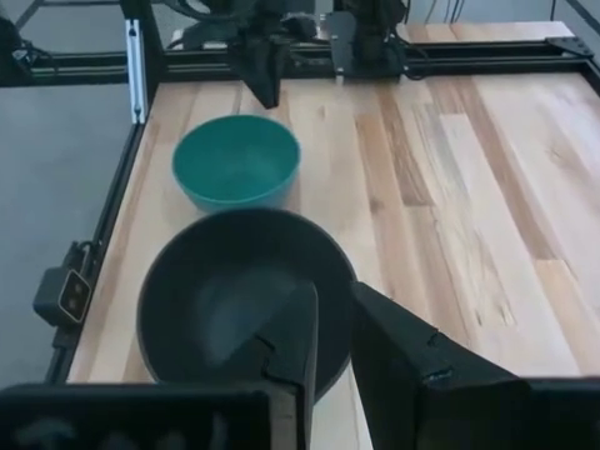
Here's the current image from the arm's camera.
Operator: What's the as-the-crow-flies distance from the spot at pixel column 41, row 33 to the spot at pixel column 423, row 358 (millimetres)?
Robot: 3215 mm.
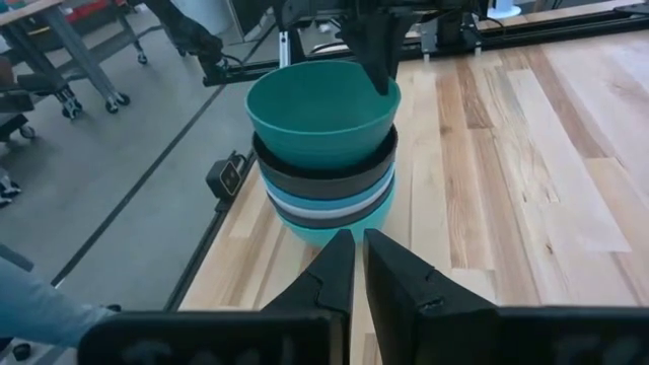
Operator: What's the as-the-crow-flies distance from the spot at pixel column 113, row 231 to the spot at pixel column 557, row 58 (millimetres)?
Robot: 2142 mm.
